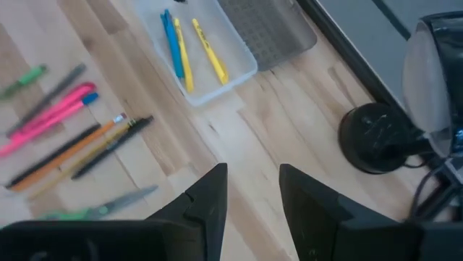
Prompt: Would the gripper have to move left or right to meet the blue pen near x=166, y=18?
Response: From what I can see, left.

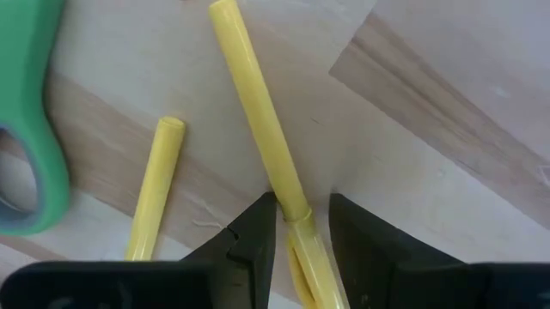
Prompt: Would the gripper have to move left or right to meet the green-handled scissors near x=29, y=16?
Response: From what I can see, left.

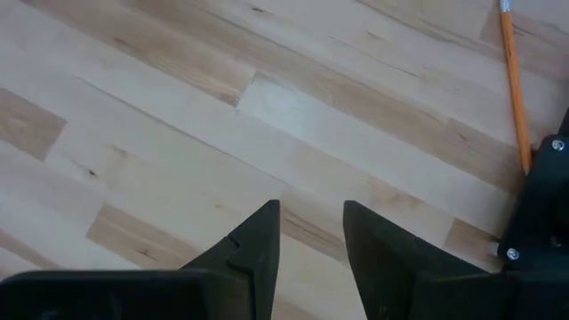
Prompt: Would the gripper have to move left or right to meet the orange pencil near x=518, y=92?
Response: From what I can see, right.

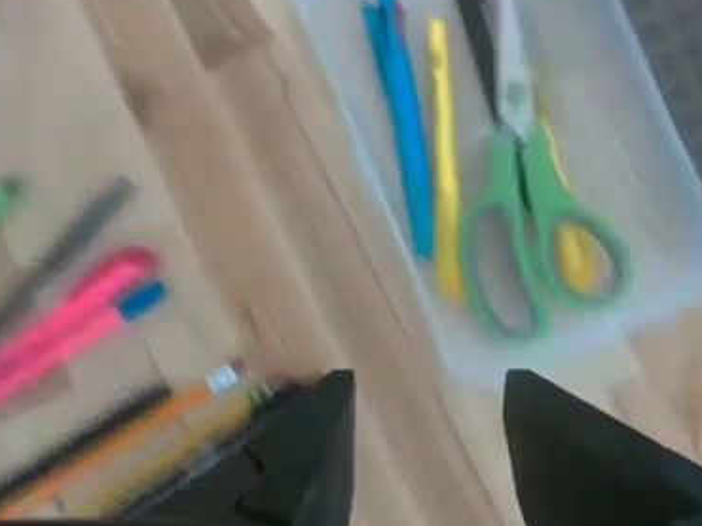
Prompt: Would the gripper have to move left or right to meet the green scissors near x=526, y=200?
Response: From what I can see, right.

